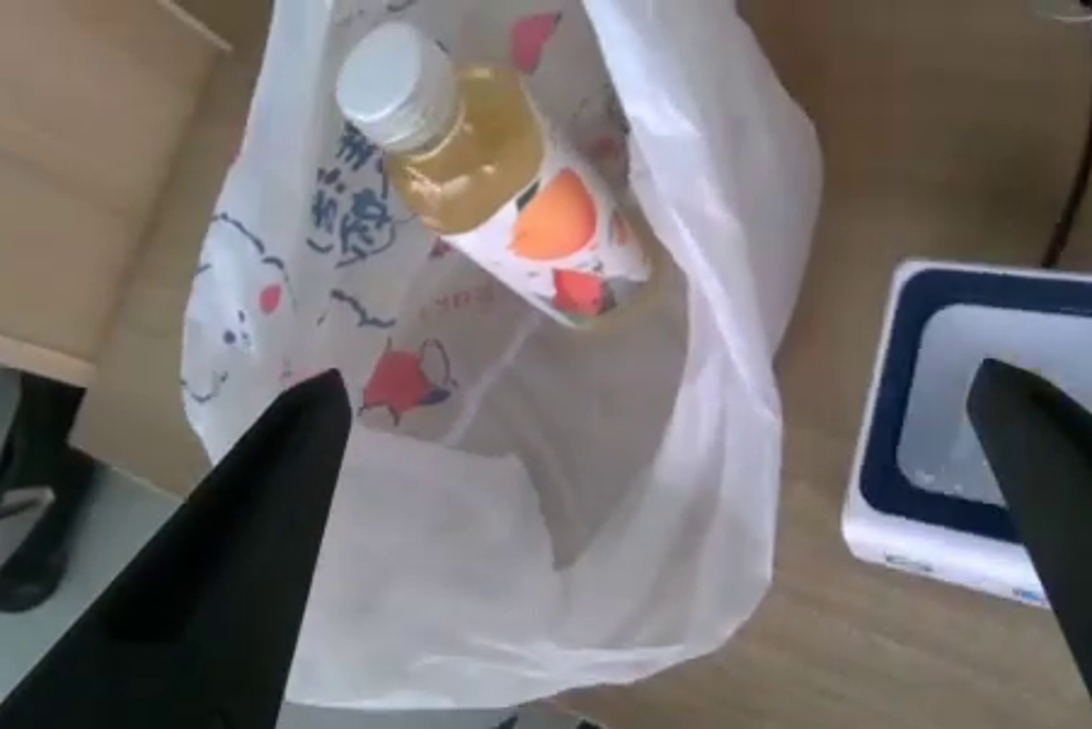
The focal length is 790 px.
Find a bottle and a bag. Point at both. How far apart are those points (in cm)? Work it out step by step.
Bottle: at (502, 190), depth ≈ 29.9 cm
Bag: at (543, 565), depth ≈ 38.2 cm
Difference in the image plane ≈ 15.6 cm
Depth difference = 38.2 − 29.9 = 8.3 cm
Distance = √(difference in the image plane² + depth difference²) = √(15.6² + 8.3²) = 17.7 cm
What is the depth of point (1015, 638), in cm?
30.7
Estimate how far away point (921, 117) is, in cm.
37.1
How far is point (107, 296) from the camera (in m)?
0.630
